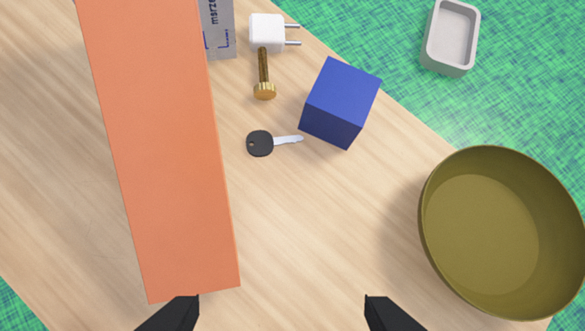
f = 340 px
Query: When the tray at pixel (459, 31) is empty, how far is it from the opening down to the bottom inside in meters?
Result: 0.01m
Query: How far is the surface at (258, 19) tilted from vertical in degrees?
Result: 90 degrees
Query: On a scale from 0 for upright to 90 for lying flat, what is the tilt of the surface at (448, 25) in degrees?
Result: 90 degrees
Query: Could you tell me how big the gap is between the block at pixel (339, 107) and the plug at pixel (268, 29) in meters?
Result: 0.04m
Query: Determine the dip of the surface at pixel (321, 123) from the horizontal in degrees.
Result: 90 degrees
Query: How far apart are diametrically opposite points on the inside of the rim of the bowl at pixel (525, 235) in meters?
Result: 0.12m
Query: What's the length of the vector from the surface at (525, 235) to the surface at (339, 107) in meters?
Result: 0.18m
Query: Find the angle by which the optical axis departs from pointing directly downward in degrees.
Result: 20 degrees
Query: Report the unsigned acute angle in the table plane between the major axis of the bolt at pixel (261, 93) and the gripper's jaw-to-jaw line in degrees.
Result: 85 degrees
